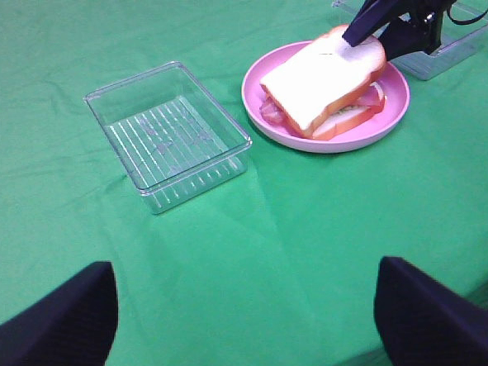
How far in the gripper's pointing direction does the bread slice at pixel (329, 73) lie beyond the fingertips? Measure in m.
0.39 m
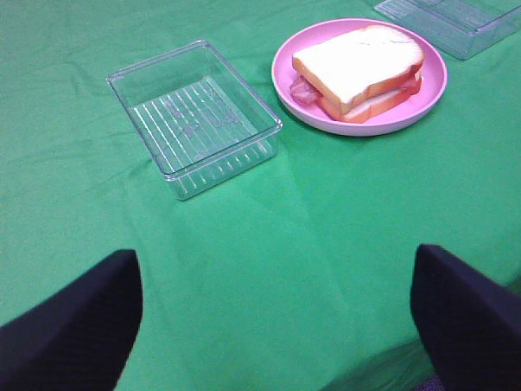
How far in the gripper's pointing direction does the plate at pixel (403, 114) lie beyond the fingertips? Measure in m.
0.39 m
